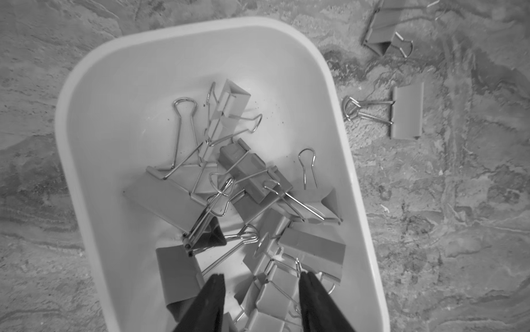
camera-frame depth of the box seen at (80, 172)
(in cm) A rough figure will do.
I'd estimate 10 cm.
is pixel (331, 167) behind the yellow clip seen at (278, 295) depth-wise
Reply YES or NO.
NO
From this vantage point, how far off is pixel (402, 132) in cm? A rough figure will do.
20 cm from the camera.
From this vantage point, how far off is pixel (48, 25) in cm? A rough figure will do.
About 16 cm from the camera.
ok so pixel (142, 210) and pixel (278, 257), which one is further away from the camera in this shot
My answer is pixel (278, 257).
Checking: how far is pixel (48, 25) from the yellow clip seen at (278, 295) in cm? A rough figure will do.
That's roughly 28 cm.
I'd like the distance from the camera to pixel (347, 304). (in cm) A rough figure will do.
16 cm, roughly.
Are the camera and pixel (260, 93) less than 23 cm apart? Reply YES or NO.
YES
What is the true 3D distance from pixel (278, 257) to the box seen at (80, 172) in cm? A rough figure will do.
Close to 16 cm.
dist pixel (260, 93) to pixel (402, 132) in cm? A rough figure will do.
Roughly 15 cm.
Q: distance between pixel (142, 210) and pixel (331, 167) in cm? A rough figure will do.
Looks like 15 cm.
